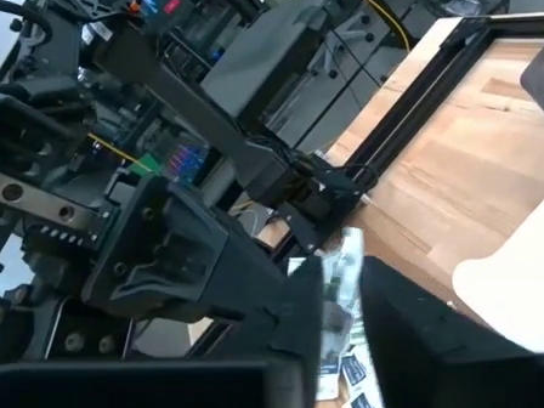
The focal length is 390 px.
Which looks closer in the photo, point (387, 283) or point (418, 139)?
point (387, 283)

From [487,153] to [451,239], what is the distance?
4.69 inches

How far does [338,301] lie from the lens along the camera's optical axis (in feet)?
0.310

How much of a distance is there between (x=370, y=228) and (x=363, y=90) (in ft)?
7.626

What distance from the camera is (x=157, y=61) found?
0.461 meters

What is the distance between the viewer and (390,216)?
1.708 ft

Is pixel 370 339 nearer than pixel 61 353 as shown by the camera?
Yes

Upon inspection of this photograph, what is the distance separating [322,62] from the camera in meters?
3.353

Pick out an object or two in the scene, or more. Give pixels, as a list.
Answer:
- pale-green-and-white strip (340, 266)

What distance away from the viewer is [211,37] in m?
3.265

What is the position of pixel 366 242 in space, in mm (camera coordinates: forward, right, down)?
(528, 130, 52)

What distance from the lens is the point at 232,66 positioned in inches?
45.10

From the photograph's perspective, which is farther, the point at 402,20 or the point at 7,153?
the point at 402,20

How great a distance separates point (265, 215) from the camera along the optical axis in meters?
0.795

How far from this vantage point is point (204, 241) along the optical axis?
16.7 cm

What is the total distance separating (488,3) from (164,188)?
2.142m

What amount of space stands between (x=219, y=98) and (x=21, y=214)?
0.931 metres

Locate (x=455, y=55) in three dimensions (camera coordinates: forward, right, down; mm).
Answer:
(582, 286, -231)
